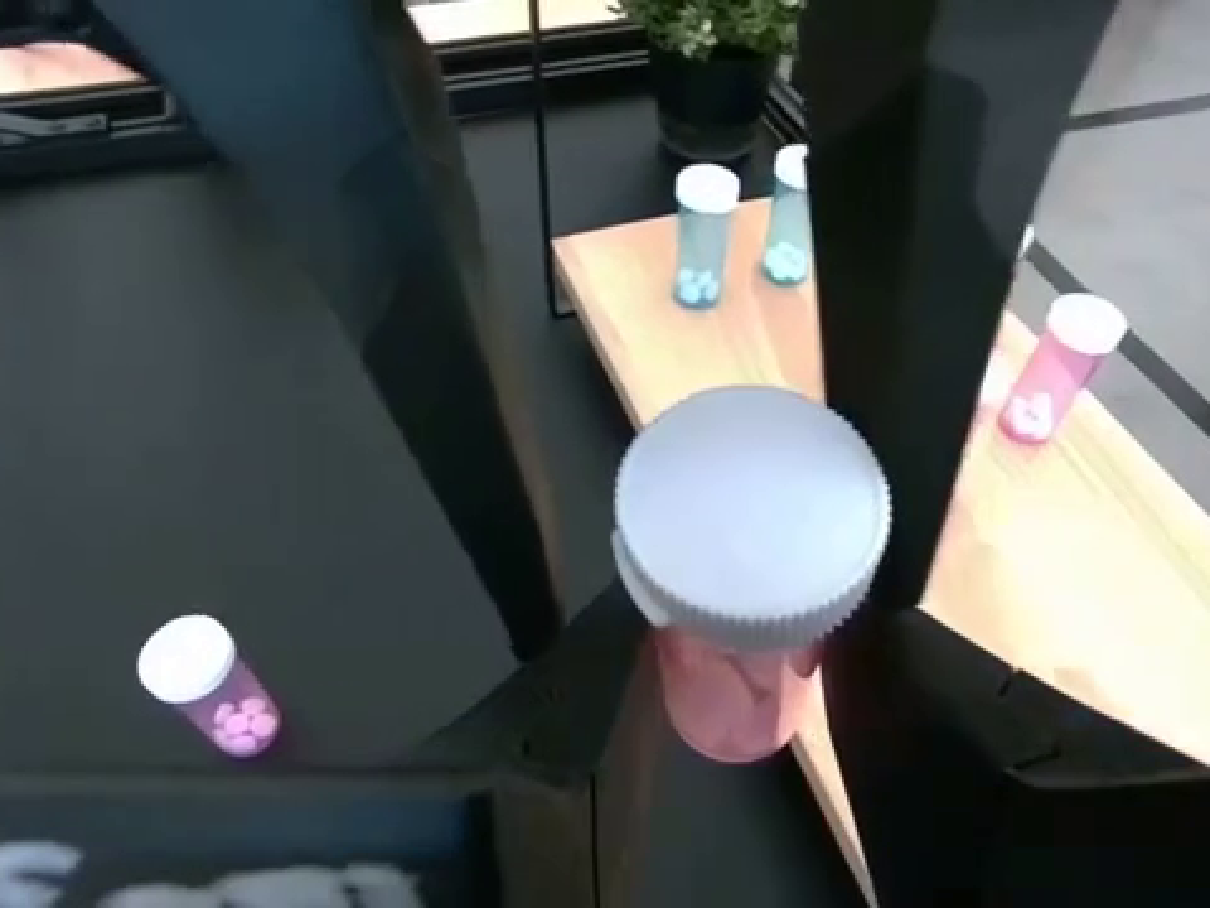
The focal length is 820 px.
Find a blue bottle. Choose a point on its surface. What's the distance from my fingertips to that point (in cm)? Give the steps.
Where the fingertips would meet: at (733, 595), depth ≈ 10.9 cm
Blue bottle: at (709, 185), depth ≈ 34.0 cm
Forward = object depth − fingertip depth = 34.0 − 10.9 = 23.1 cm
Right of the fingertips ≈ 1.3 cm
Down from the fingertips ≈ -13.2 cm
Distance = √(forward² + right² + down²) = √(23.1² + 1.3² + (-13.2)²) = 26.6 cm
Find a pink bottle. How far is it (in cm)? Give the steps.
Pixel: (754, 503)
Opposite edges: (616, 506), (844, 620)
Size in the image = √((844 − 616)² + (620 − 506)²) = 255 px
Actual size ≈ 2.6 cm
Depth = focal length × actual size / size in the image = 820 × 2.6 / 255 = 8.4 cm
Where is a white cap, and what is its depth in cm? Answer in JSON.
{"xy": [187, 654], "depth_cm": 25.0}
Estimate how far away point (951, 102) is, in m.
0.07
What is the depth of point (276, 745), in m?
0.29
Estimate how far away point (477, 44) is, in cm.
59.6
